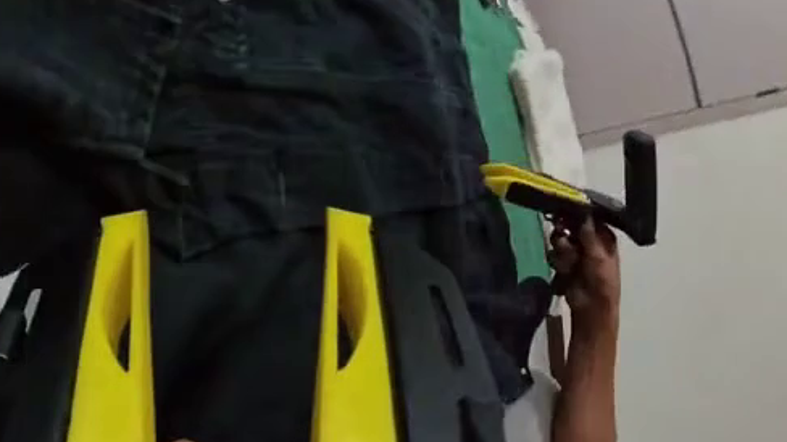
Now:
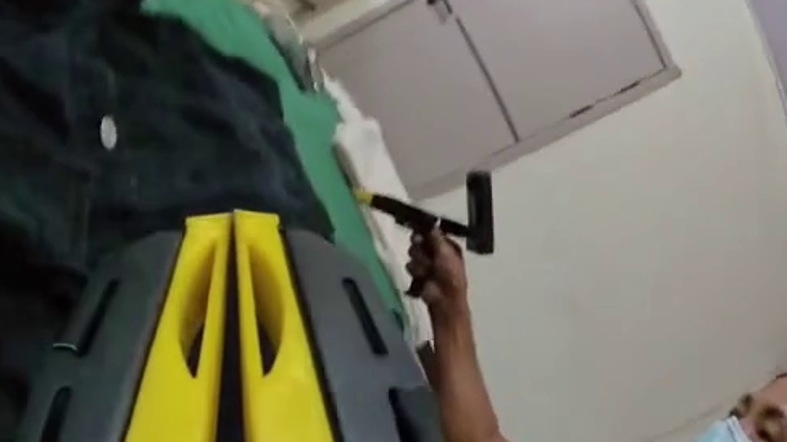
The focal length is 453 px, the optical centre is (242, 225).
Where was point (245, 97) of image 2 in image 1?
out of view
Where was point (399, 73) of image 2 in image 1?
[583, 2]
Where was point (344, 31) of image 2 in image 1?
out of view
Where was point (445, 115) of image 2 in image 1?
[627, 59]
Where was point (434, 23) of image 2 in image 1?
out of view
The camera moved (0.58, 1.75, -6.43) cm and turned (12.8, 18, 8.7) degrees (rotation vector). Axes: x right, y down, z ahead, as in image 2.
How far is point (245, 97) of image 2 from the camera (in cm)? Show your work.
Same point in image 1: out of view, so can't triangulate
Depth ≈ 56.8 cm
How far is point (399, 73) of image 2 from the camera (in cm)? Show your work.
Same point in image 1: (583, 2)
Lens distortion: too large to triangulate
Depth ≈ 237.2 cm
